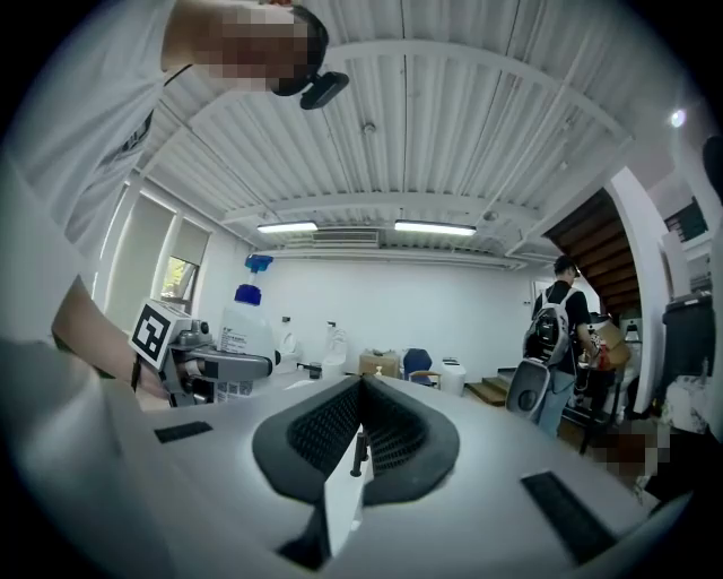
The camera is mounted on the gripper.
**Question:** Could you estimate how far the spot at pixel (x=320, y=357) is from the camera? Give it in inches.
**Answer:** 134.2

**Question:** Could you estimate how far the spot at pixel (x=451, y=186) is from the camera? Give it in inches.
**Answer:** 70.8

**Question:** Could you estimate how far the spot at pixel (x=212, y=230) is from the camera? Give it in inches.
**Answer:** 104.9

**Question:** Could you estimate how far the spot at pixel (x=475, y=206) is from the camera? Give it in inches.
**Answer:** 73.7

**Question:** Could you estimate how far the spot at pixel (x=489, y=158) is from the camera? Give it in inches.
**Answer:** 50.3

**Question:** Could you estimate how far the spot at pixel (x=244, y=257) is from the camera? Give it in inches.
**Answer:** 138.9

